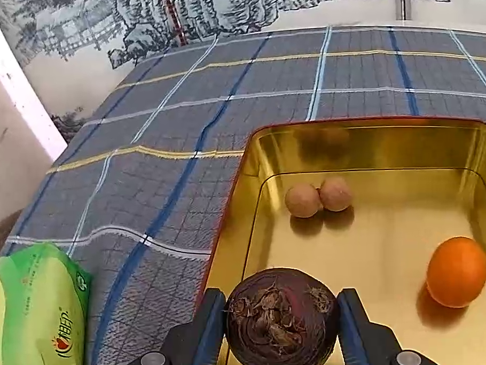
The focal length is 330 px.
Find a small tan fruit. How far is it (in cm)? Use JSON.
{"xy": [303, 201], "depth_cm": 21.4}
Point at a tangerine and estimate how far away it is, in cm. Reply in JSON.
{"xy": [457, 273], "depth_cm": 14.7}
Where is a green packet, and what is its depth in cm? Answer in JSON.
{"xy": [23, 334], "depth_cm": 14.0}
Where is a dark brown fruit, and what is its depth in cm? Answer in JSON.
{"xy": [282, 314], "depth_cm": 10.4}
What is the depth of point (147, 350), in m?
0.167
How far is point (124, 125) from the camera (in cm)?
38.6
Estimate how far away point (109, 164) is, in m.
0.311
